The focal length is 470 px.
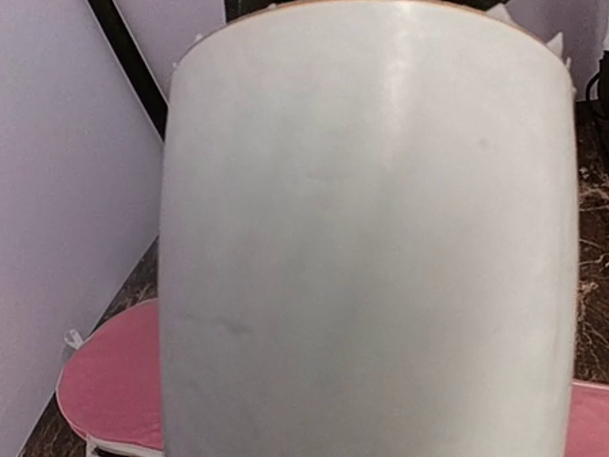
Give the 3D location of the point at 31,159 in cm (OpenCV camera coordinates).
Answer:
(-41.7, -11.1, 62.7)

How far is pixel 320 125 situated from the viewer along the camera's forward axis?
49mm

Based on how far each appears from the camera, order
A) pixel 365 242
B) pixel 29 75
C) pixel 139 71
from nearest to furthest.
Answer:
1. pixel 365 242
2. pixel 29 75
3. pixel 139 71

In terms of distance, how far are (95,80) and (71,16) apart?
130 millimetres

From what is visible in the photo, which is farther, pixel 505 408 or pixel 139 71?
pixel 139 71

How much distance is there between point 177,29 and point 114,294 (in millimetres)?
479

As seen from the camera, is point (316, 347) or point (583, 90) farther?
point (583, 90)

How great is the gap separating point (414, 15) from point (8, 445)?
699mm

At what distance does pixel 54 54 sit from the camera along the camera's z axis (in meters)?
0.674

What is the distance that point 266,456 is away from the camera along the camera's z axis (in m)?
0.050

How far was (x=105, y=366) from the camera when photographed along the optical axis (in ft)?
1.749

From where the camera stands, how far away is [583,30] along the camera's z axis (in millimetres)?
575

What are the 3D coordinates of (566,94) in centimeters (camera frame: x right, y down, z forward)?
(3.8, -2.1, 5.9)

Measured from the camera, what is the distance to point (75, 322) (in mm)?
657

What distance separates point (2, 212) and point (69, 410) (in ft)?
0.972

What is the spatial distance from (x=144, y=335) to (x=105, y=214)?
0.286 m

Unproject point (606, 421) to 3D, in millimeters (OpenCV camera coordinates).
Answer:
(209, 131, 255)

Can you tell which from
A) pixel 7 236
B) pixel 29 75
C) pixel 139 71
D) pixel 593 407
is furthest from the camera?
pixel 139 71

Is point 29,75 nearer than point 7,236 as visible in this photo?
No

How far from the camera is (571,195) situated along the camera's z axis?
0.191 ft

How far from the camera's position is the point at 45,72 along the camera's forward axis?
2.157ft

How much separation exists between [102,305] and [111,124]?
0.321 meters

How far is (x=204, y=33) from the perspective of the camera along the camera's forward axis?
30.27 inches
